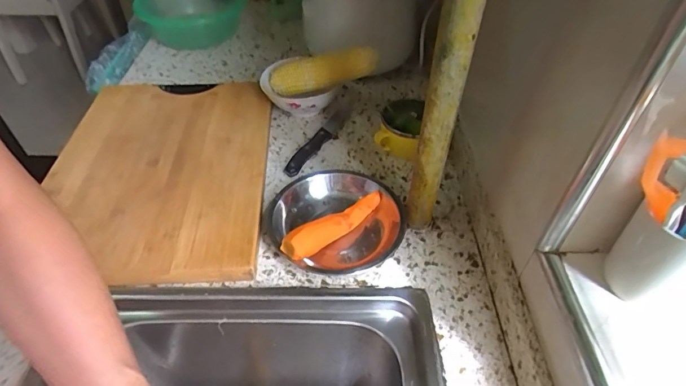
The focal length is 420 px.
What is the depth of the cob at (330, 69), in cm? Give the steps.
Edges: (268, 81), (378, 58)
Physical size across the line of sight ≈ 17.7 cm
Size in the image = √((378 − 268)² + (81 − 58)²) = 112 px
Distance from the camera = focal length × physical size / size in the image = 420 × 17.7 / 112 = 66.4 cm
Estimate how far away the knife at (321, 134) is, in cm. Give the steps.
Edges: (354, 99), (289, 176)
Physical size across the line of sight ≈ 16.2 cm
Size in the image = √((354 − 289)² + (176 − 99)²) = 101 px
Distance from the camera = focal length × physical size / size in the image = 420 × 16.2 / 101 = 67.4 cm
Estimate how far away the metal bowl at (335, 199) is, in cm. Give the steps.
Edges: (265, 221), (405, 221)
Physical size across the line of sight ≈ 17.5 cm
Size in the image = 405 − 265 = 140 px
Distance from the camera = focal length × physical size / size in the image = 420 × 17.5 / 140 = 52.5 cm
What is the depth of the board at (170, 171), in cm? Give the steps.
Edges: (41, 183), (263, 183)
Physical size across the line of sight ≈ 31.5 cm
Size in the image = 263 − 41 = 222 px
Distance from the camera = focal length × physical size / size in the image = 420 × 31.5 / 222 = 59.6 cm
